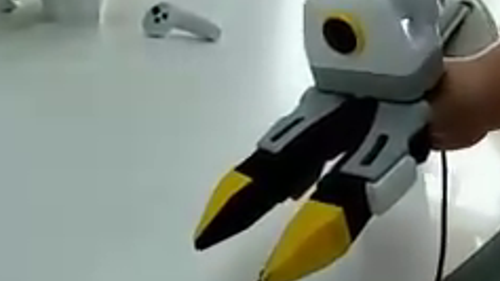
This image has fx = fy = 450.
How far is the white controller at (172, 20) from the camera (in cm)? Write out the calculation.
True size ≈ 12.0 cm
Edge pixels: (144, 19), (216, 24)
Apparent size = √((216 − 144)² + (24 − 19)²) = 72 px
Depth = focal length × true size ÷ apparent size = 450 × 12.0 ÷ 72 = 75.0 cm
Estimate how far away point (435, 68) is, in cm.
22.4
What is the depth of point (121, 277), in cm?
27.0
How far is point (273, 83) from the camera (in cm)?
57.3
